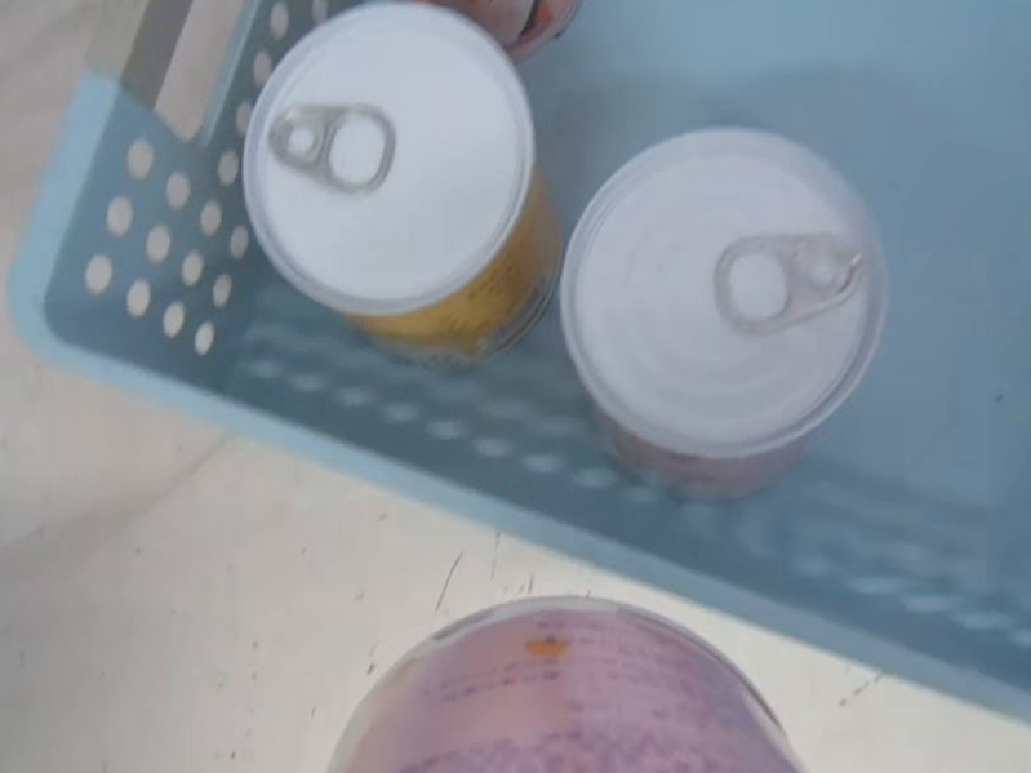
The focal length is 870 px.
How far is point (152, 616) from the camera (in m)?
0.283
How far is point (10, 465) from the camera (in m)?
0.295
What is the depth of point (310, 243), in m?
0.226
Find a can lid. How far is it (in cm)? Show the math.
Position in the image: (389, 130)
Opposite edges: (261, 243), (514, 75)
Apparent size = sqrt((514 - 261)^2 + (243 - 75)^2) = 304 px
True size ≈ 7.7 cm
Depth = focal length * true size / apparent size = 870 * 7.7 / 304 = 22.0 cm
